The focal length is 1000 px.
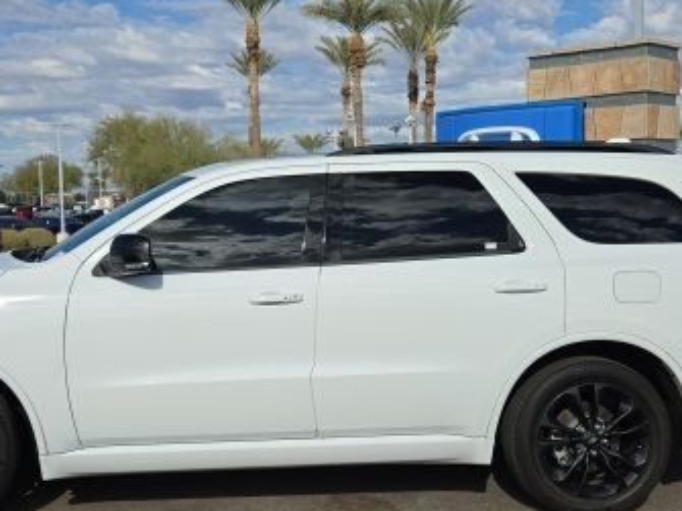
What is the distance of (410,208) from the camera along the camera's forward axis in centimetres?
505

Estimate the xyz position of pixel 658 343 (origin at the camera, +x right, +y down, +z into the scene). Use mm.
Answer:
(1580, 437, 5021)

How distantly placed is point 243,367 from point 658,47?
12168 mm

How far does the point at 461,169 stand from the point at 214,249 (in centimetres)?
132

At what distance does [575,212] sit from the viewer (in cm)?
514

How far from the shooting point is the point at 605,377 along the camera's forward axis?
4977 millimetres

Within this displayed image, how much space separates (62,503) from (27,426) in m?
0.58

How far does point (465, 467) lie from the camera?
5942mm

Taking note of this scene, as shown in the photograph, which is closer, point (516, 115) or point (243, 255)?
point (243, 255)

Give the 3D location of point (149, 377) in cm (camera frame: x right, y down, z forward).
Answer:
(-91, 58, 469)

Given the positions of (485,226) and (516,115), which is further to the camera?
(516,115)

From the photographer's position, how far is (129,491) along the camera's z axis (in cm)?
540

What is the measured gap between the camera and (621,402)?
5040mm

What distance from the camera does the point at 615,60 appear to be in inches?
597

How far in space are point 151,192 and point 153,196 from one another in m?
0.12

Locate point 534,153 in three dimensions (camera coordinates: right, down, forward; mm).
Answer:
(1011, -532, 5278)

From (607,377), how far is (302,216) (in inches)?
67.3

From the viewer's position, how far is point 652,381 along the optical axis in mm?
5248

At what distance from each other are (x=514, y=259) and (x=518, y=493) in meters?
1.31

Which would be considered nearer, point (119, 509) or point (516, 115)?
point (119, 509)

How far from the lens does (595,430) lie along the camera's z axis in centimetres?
501
